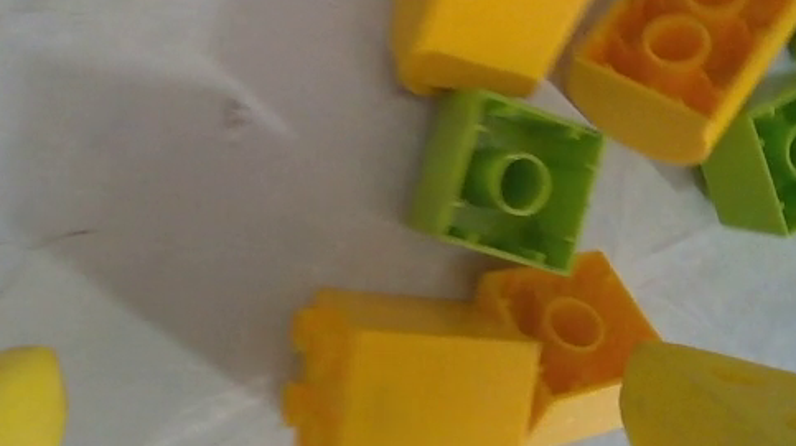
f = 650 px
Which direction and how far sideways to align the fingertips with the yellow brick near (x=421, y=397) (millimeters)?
right 15 millimeters
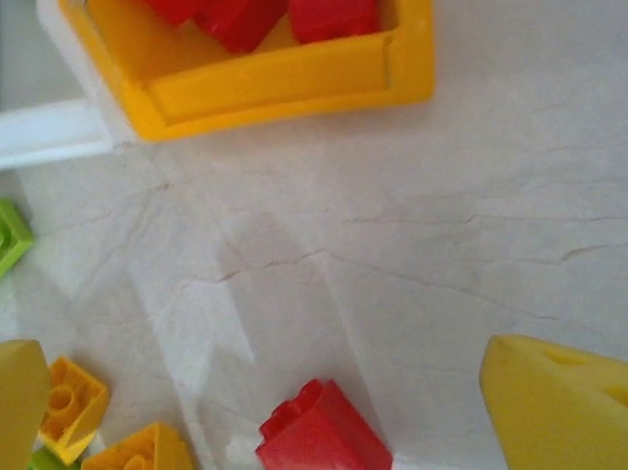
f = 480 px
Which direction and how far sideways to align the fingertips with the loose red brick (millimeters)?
right 23 millimeters
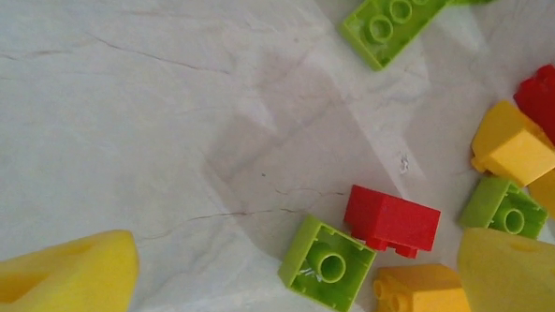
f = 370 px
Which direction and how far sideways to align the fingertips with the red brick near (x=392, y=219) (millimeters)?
right 43 millimeters
